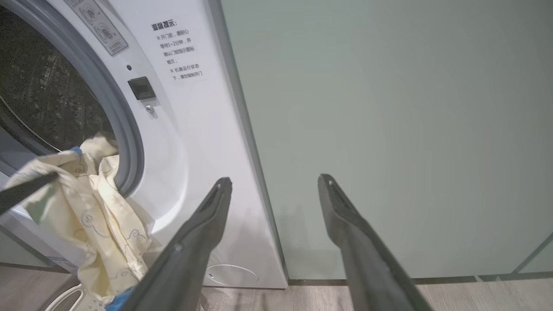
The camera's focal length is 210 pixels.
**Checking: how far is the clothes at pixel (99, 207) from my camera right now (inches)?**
approximately 12.6 in

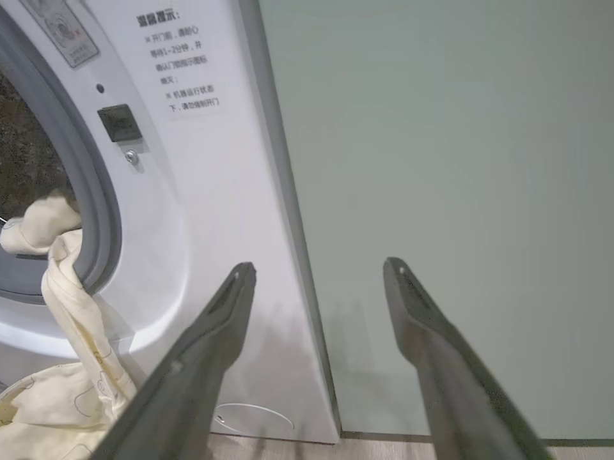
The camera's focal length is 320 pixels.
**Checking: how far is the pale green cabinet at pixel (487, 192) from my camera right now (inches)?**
approximately 7.1 in

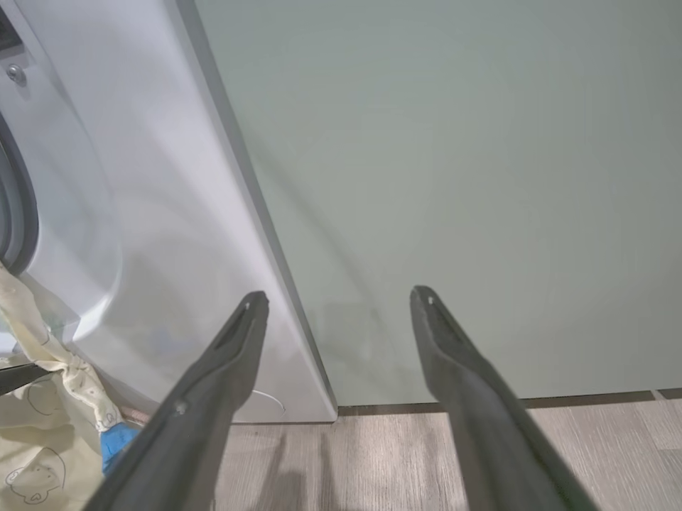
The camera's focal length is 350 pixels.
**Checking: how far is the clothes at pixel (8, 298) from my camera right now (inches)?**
approximately 10.6 in

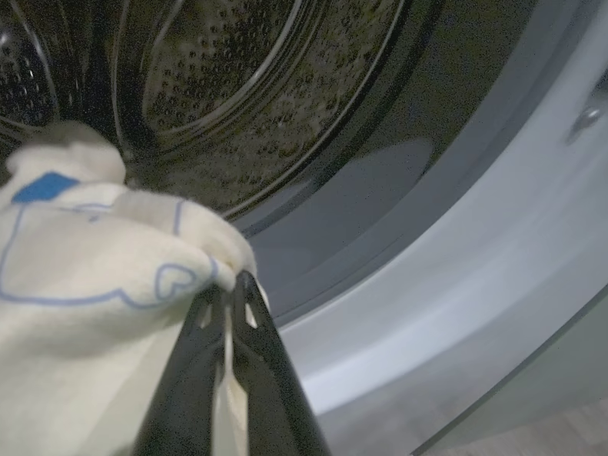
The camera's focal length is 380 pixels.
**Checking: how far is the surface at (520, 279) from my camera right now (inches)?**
approximately 8.5 in

